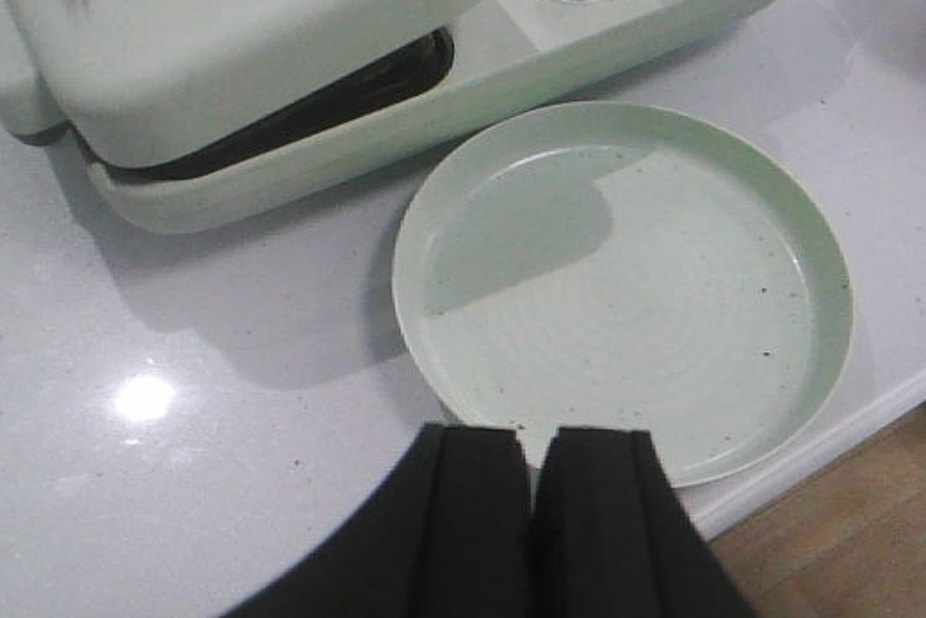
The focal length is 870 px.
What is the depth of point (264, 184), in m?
0.33
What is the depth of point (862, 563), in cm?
109.8
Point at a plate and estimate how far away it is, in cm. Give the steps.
Position in the image: (609, 264)
Edges: (394, 258), (852, 322)
Size in pixels = √((852 - 394)² + (322 - 258)²) = 462 px
True size ≈ 18.4 cm
Depth = focal length · true size / size in pixels = 870 · 18.4 / 462 = 34.6 cm
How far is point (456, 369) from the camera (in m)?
0.34
